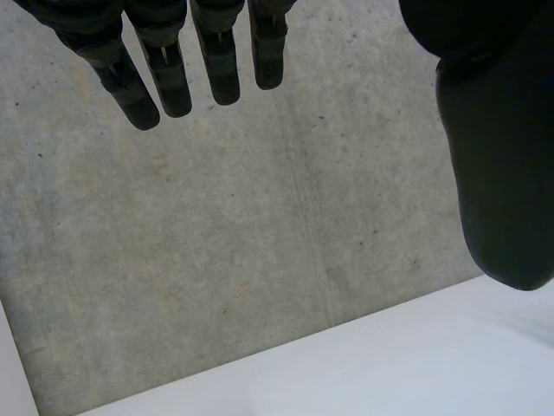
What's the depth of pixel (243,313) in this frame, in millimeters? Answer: 671
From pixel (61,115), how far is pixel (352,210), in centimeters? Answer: 57.3
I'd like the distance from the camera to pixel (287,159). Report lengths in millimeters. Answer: 675
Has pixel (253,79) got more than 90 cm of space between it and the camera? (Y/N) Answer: N
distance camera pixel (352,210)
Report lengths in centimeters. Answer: 70.8
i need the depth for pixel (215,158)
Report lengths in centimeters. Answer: 64.7
